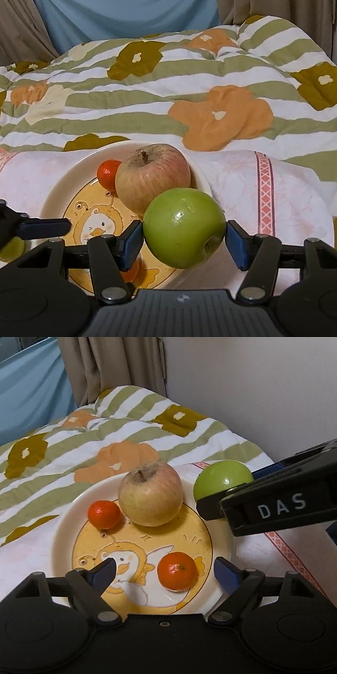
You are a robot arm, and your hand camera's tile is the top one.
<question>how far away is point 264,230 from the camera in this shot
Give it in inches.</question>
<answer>Looks like 8.3 in.</answer>
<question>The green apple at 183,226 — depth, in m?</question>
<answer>I'd estimate 0.115 m.</answer>
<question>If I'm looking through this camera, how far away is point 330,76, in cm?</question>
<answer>It's about 56.3 cm away.</answer>
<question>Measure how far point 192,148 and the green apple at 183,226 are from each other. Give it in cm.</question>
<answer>Around 44.8 cm.</answer>
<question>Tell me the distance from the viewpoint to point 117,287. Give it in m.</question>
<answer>About 0.061 m from the camera.</answer>
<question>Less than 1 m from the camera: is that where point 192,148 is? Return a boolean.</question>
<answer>true</answer>
